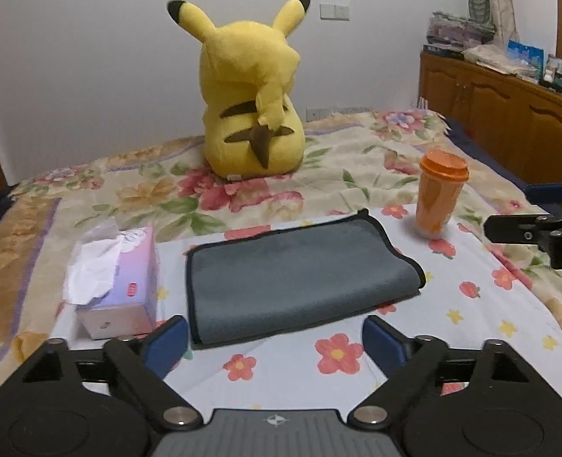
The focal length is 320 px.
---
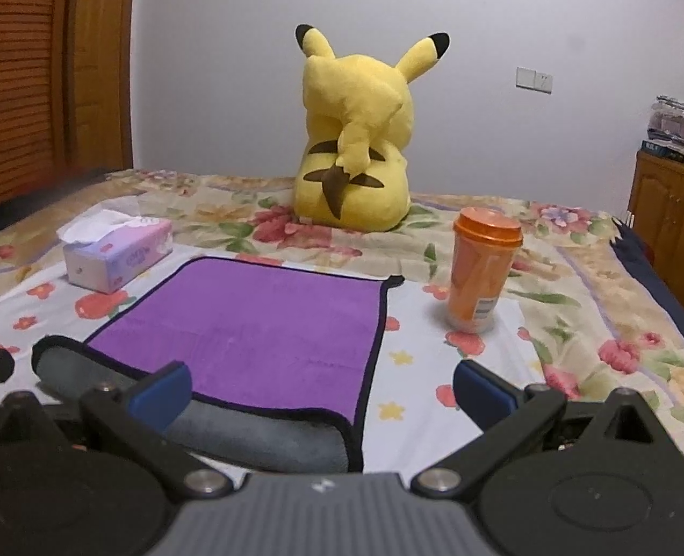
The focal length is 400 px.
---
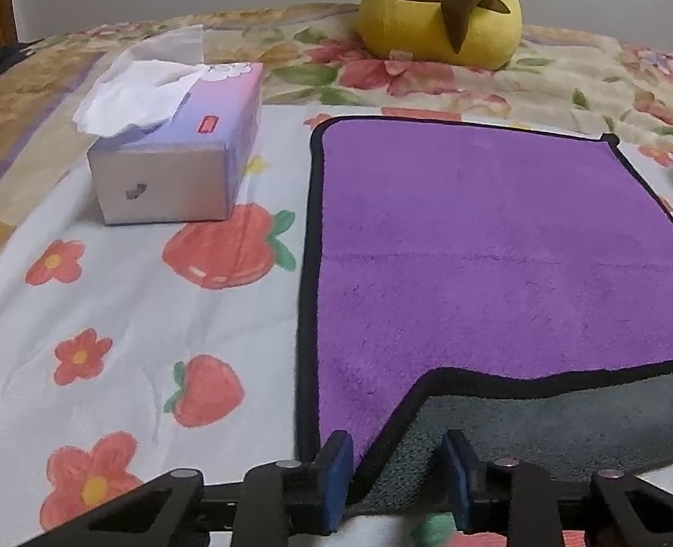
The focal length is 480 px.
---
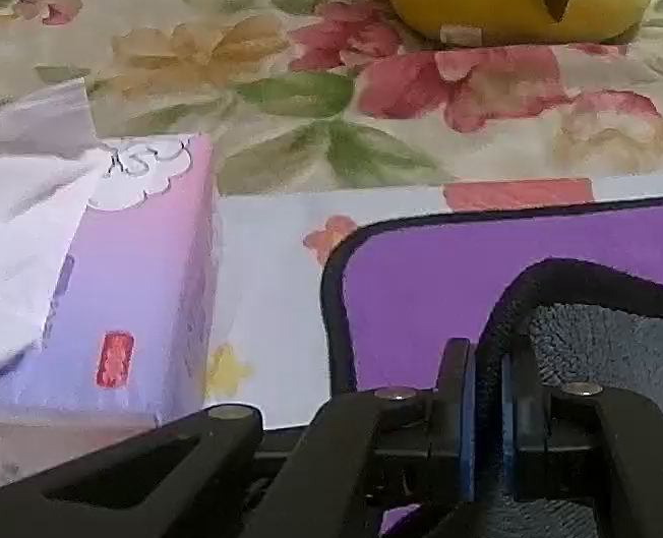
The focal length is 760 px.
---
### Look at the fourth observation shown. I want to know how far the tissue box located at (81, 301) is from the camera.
Approx. 23.4cm.

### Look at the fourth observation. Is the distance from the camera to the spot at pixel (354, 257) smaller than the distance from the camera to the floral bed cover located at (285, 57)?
Yes.

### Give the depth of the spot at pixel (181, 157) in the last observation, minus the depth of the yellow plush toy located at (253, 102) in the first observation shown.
-34.6cm.

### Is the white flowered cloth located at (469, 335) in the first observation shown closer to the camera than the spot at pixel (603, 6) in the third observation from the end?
Yes.

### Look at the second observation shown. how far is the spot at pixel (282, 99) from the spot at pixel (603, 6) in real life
Approx. 160.7cm.

